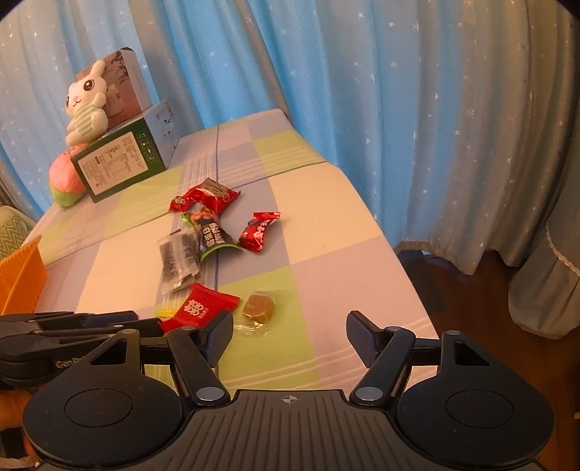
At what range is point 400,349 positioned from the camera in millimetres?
78

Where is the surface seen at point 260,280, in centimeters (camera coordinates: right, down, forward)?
(-2.6, 2.8, 25.7)

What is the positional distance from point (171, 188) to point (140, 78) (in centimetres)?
40.6

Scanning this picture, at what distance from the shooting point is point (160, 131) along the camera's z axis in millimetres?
515

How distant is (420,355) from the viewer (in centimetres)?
8.2

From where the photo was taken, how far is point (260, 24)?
0.515 metres

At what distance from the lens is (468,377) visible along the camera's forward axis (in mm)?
56

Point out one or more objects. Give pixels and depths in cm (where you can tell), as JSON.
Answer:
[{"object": "green box", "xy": [120, 163], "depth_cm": 47.1}, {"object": "orange tray", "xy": [21, 275]}, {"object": "brown candy", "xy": [258, 308], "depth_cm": 22.0}, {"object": "plush rabbit", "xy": [85, 105], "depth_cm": 39.7}]

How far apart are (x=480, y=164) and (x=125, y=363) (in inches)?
40.64

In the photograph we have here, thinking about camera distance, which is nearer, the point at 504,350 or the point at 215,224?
the point at 215,224

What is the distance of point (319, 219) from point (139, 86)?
608mm

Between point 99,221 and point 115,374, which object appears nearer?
point 115,374

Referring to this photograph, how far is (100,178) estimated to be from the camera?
476mm

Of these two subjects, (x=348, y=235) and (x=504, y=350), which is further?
(x=504, y=350)

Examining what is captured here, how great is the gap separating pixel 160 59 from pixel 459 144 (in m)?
0.959

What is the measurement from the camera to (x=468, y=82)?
566 millimetres

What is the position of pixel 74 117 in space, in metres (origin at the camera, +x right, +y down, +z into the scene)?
(-0.471, -0.295, 0.404)

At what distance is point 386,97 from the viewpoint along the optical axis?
2.153 ft
